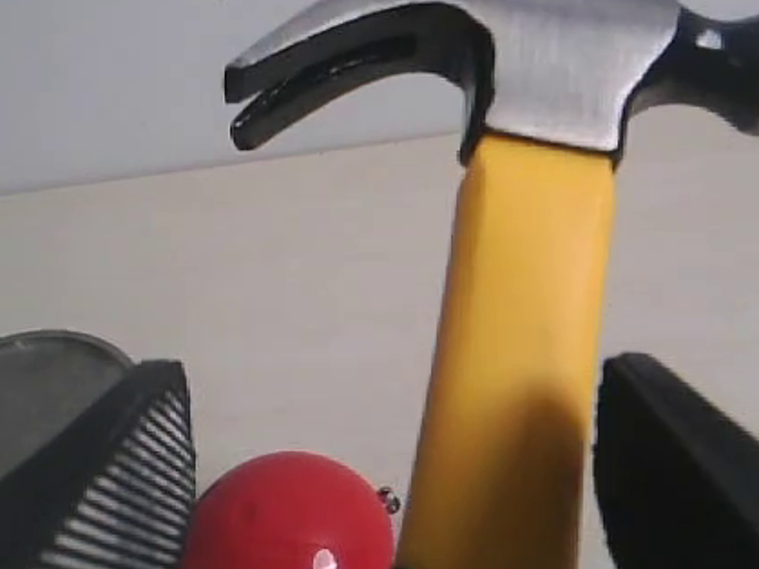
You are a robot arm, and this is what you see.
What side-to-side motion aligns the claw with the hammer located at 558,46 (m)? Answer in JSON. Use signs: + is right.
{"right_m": 0.024}
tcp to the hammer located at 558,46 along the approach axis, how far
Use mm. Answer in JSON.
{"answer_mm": 27}
